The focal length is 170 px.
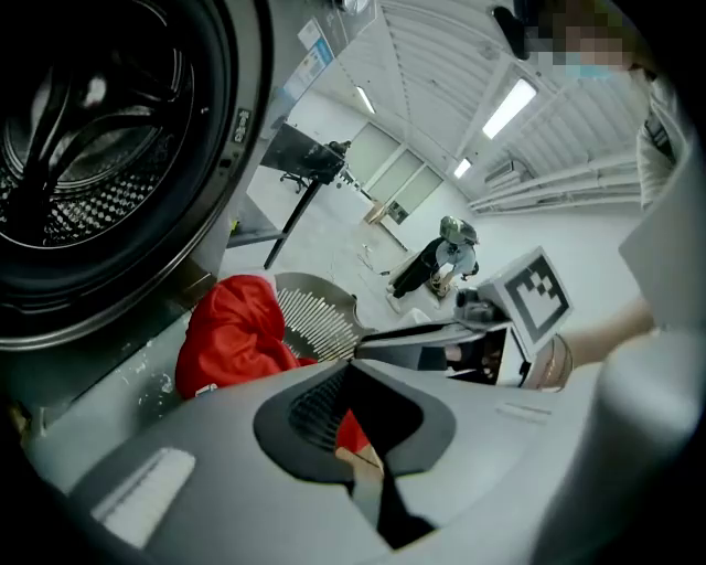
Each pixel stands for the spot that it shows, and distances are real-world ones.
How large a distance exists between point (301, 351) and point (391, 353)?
54.1cm

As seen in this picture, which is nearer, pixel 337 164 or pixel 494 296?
pixel 494 296

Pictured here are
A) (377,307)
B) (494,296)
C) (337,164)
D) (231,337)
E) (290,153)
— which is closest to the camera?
(494,296)

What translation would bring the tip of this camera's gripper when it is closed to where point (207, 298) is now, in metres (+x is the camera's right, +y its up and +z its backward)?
(-0.244, 0.023, -0.117)

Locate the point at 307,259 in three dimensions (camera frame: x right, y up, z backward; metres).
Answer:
(-0.404, 0.195, -1.545)

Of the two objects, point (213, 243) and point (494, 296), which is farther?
point (213, 243)

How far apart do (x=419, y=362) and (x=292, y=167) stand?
67.0cm

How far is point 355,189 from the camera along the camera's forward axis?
285.2 centimetres

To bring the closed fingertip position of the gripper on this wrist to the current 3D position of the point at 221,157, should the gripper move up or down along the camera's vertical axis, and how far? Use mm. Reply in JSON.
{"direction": "up", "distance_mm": 247}

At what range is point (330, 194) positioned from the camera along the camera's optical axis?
2.947m

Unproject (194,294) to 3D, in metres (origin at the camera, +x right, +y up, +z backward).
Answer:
(-0.442, -0.040, -0.372)

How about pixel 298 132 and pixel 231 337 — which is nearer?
pixel 231 337

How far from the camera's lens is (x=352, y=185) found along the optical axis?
2833 mm

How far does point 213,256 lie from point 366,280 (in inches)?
71.00

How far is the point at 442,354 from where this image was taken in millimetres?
122

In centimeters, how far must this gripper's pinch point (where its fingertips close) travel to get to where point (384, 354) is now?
3.4

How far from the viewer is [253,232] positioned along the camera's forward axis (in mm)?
737

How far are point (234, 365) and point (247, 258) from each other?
3.437 ft

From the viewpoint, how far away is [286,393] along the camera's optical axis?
0.066 m

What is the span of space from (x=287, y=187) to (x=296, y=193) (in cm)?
21.2

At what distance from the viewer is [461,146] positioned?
7.803 feet

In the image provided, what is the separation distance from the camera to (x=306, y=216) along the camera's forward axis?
217.6 centimetres

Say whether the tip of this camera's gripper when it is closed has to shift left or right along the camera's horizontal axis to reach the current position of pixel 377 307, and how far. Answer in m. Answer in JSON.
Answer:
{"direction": "right", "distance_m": 0.304}

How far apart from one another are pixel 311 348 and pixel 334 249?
160.9 cm

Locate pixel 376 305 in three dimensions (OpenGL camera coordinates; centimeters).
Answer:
(30.1, -27.8, -182.9)

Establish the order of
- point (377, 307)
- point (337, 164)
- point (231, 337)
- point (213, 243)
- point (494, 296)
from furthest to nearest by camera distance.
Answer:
point (377, 307), point (337, 164), point (213, 243), point (231, 337), point (494, 296)

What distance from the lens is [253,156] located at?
0.762 feet
